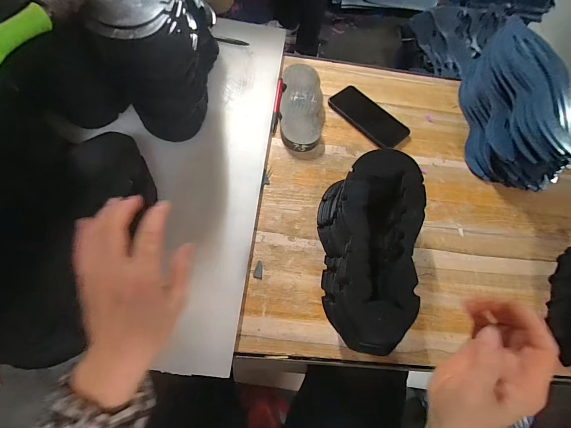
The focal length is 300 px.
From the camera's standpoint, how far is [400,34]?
1.728 metres

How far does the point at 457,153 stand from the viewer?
1.880 ft

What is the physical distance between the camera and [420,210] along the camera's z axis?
39.7cm

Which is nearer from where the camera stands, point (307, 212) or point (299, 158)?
point (307, 212)

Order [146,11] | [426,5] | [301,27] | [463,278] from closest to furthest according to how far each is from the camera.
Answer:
1. [146,11]
2. [463,278]
3. [426,5]
4. [301,27]

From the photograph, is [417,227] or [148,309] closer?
[148,309]

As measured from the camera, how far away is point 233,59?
1.986 feet

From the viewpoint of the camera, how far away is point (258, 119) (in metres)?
0.554

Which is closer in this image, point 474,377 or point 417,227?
point 474,377

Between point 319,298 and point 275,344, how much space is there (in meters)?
0.088

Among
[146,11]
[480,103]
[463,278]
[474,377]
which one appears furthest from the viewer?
[480,103]

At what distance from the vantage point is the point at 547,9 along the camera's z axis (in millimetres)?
1979

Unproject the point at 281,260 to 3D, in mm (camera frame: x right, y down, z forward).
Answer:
(-6, 72, 443)

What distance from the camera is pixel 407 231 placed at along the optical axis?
0.375m

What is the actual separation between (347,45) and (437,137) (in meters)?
1.519

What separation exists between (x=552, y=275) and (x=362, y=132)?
1.295ft

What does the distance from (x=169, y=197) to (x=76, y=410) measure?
0.948 ft

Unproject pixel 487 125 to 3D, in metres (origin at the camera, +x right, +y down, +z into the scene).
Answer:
(0.377, -0.164, 0.561)

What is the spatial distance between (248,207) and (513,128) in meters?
0.462

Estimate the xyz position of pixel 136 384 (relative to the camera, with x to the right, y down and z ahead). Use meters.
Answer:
(-0.129, 0.149, 0.250)

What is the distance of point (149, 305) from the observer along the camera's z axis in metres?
0.250

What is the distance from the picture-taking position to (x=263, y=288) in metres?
0.418

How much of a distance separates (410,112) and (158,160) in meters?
0.494
